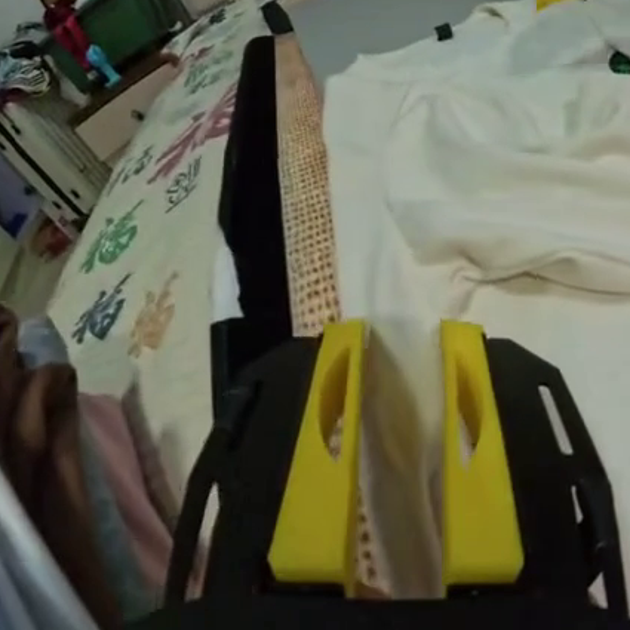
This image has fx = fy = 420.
Q1. Give the 3D distance separating the spot at pixel 313,14 and the spot at pixel 76,154. No need to be exact.
A1. 87 inches

Q2. distance the spot at pixel 229,360 and the spot at pixel 117,396
No need to be exact.
A2. 7 inches

Q3. please estimate depth for the spot at pixel 313,14
No need to be exact.
A3. 48 inches

Q4. Identify whichever of the spot at pixel 229,360 and the spot at pixel 421,11 lies farther from the camera.
A4. the spot at pixel 421,11

Q5. Compute the depth of the spot at pixel 506,54 in camera coordinates. No need to be exact.
A5. 18 inches

Q6. how far away is the spot at pixel 76,154 from the camera in this shot
No need to be exact.
A6. 104 inches

Q7. the spot at pixel 117,396 further from lens than the spot at pixel 421,42
A7. no

Q8. Give an estimate of the distance between the spot at pixel 421,11 and the spot at pixel 506,54. No need to be exact.
A8. 19 inches

